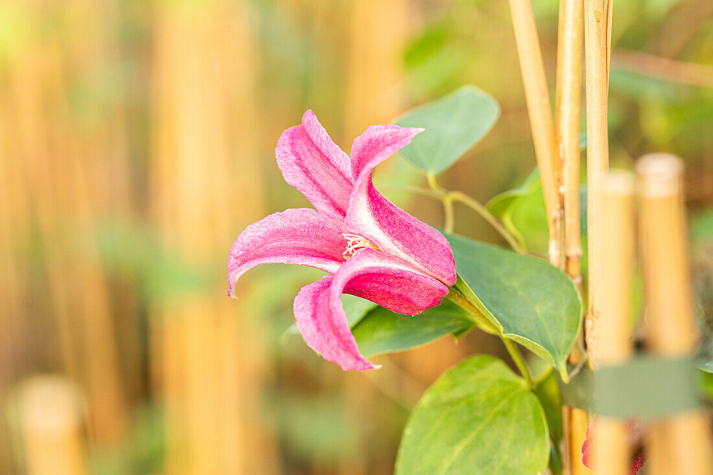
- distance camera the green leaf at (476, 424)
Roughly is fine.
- ~21 cm
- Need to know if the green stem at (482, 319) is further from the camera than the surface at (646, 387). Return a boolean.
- True
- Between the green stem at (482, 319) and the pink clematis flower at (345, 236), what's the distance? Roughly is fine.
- ~3 cm
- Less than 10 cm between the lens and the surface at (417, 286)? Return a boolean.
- False
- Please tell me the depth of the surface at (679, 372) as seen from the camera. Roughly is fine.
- ~15 cm
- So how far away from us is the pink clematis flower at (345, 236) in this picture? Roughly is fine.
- ~20 cm
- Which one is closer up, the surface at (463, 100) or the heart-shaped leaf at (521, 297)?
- The heart-shaped leaf at (521, 297)
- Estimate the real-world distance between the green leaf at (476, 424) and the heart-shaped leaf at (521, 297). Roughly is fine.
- ~3 cm
